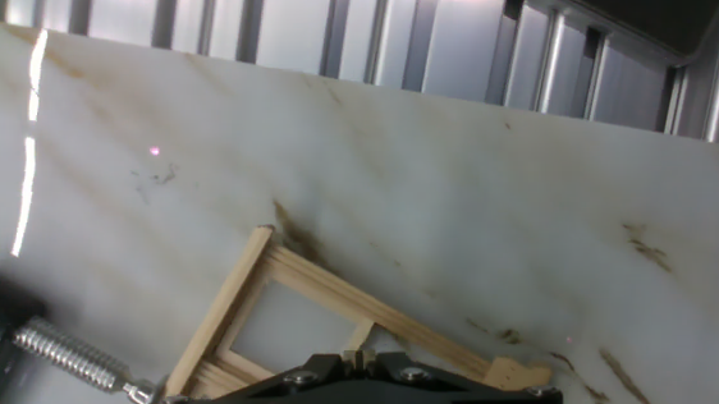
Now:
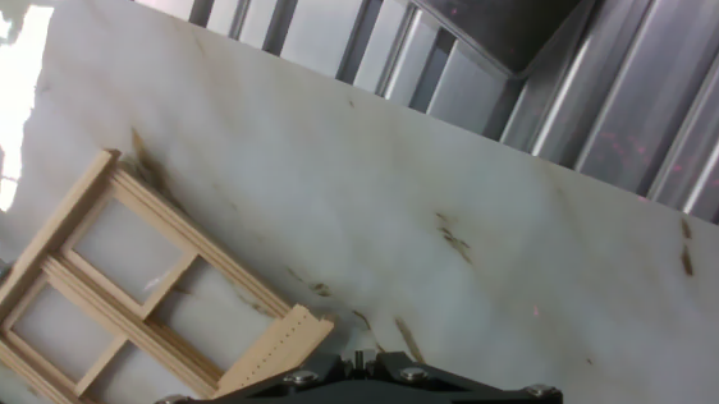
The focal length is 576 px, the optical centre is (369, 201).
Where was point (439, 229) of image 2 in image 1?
[629, 242]
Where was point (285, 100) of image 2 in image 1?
[436, 137]
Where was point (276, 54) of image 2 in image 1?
[417, 90]
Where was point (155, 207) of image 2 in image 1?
[321, 280]
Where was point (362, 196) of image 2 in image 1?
[538, 222]
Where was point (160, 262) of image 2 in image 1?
[328, 341]
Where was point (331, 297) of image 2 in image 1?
[523, 343]
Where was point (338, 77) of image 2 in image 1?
[487, 102]
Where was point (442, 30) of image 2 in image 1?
[590, 29]
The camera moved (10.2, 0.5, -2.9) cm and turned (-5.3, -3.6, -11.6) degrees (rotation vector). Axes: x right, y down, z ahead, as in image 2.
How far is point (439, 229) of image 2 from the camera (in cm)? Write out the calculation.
Same point in image 1: (629, 242)
Lens distortion: small
Corrected for the turn = (629, 242) rotated by (5.3, 3.6, 11.6) degrees = (663, 246)
Shift in x = 663 - 439 = 224 px
Pixels from centre = 663 - 369 = 294 px
Depth = (focal length * move right - pixels from centre * move ahead) / shift = (576 * 10.2 - 294 * (-2.9)) / 224 = (5875.2 - (-852.6)) / 224 = 6727.8 / 224 = 30.0 cm
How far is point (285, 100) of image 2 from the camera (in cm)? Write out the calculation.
Same point in image 1: (436, 137)
Lens distortion: small
Corrected for the turn = (436, 137) rotated by (5.3, 3.6, 11.6) degrees = (491, 101)
Shift in x = 491 - 285 = 206 px
Pixels from centre = 491 - 369 = 122 px
Depth = (focal length * move right - pixels from centre * move ahead) / shift = (576 * 10.2 - 122 * (-2.9)) / 206 = (5875.2 - (-353.8)) / 206 = 6229 / 206 = 30.2 cm
